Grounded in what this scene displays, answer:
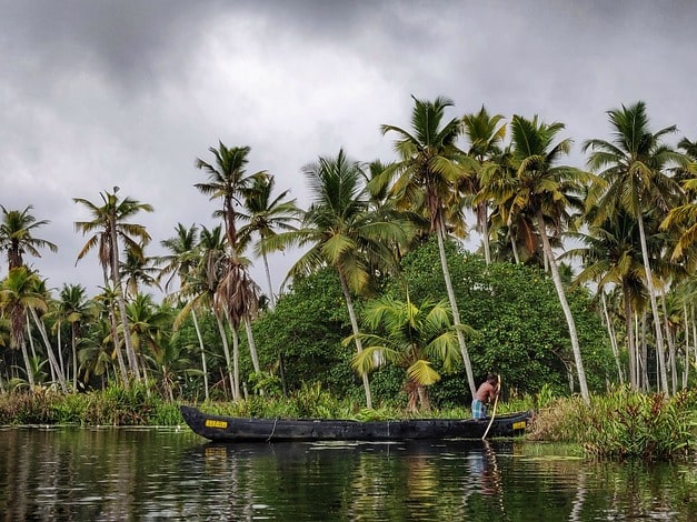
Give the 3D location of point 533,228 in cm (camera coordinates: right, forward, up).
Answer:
(894, 4122, 159)

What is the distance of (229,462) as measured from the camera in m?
19.9

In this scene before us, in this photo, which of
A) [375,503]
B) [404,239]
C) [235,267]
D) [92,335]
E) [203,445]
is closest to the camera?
[375,503]

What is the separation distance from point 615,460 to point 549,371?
1855 centimetres

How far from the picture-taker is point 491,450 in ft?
72.9

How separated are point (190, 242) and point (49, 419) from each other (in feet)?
55.3

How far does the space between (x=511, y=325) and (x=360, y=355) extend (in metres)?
7.65

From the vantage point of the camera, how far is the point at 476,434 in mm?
25331

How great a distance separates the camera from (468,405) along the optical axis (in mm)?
37035

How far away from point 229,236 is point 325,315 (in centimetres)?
594

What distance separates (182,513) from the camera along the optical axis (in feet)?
39.5

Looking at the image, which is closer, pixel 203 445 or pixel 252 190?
pixel 203 445

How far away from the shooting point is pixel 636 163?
115ft

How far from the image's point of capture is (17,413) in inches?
1486

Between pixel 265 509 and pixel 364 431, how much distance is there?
1294 centimetres

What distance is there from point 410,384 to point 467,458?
11.2 metres

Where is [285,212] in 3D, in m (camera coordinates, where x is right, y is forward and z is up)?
(-3.10, 41.69, 2.37)

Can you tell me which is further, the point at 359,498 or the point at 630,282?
the point at 630,282

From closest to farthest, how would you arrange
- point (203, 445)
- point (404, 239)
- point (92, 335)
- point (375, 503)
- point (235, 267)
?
point (375, 503), point (203, 445), point (404, 239), point (235, 267), point (92, 335)

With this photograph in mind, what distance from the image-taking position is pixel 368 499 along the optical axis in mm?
13352

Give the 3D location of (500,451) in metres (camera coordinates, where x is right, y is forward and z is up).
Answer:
(3.90, 21.80, -4.88)

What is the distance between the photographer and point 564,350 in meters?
37.1

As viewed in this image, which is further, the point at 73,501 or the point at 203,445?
the point at 203,445
